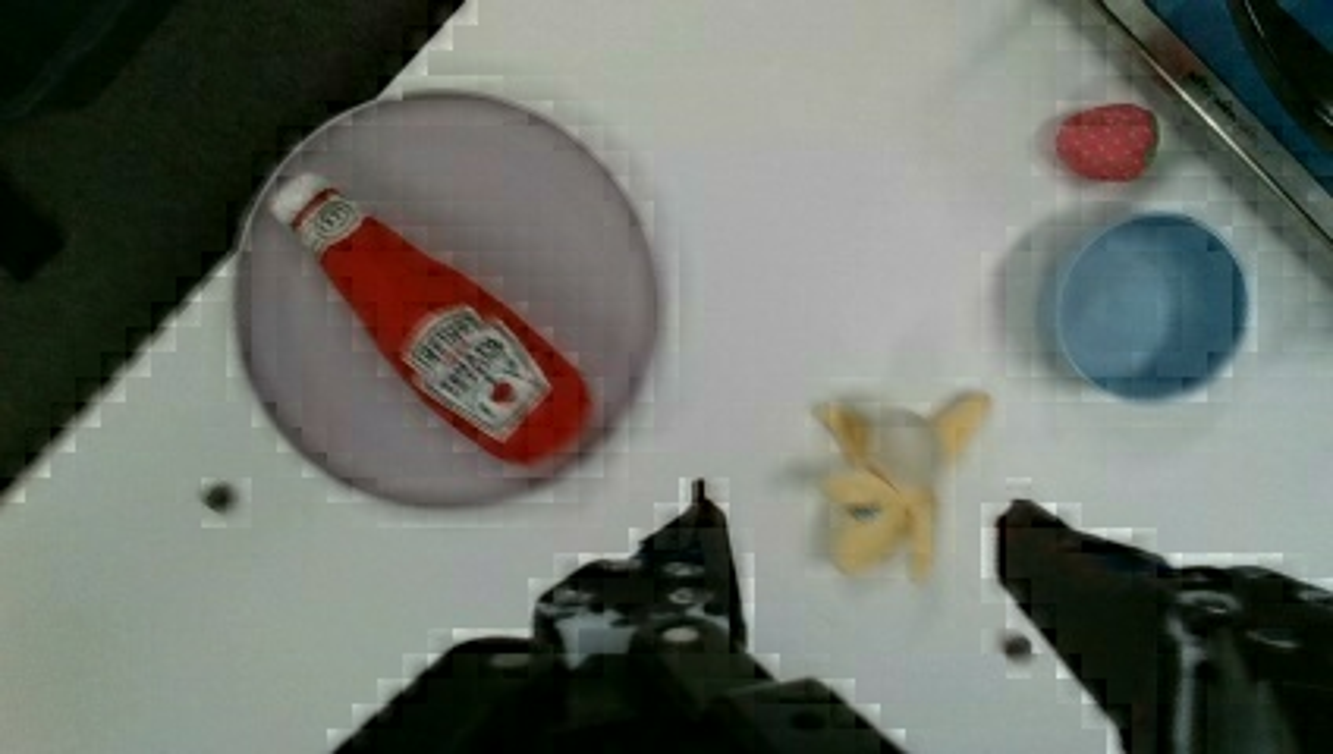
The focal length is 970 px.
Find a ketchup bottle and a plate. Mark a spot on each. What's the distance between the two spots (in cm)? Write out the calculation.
Ketchup bottle: pixel (432, 350), depth ≈ 54.7 cm
Plate: pixel (300, 394), depth ≈ 56.3 cm
Difference in the image plane ≈ 8.4 cm
Depth difference = 56.3 - 54.7 = 1.6 cm
Distance = √(difference in the image plane² + depth difference²) = √(8.4² + 1.6²) = 8.6 cm
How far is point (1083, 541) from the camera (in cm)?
15.0
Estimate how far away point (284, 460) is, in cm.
57.1
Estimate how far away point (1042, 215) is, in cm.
59.0
